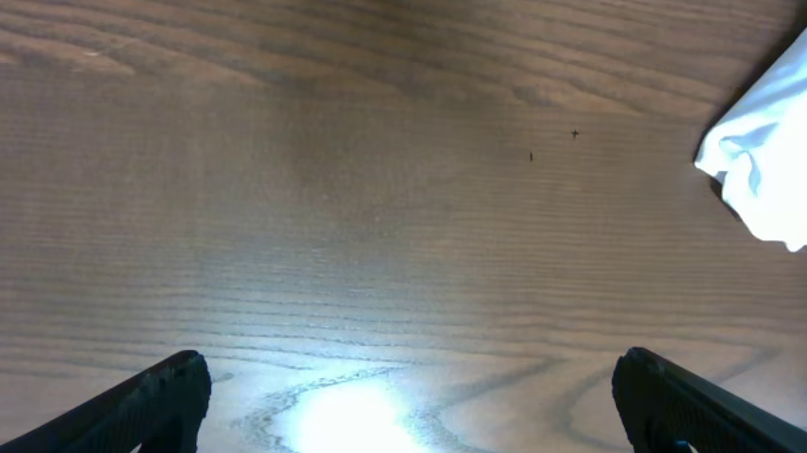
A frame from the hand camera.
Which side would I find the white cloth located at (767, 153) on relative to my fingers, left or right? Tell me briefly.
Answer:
Confirmed: right.
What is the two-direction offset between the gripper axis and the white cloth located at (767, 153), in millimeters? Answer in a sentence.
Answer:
In the end effector's frame, pointing the fingers straight at the white cloth located at (767, 153) calls for a shift of 272 millimetres to the right and 27 millimetres down.
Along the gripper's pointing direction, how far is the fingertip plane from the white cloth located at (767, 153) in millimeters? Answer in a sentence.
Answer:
The white cloth located at (767, 153) is 248 millimetres ahead.
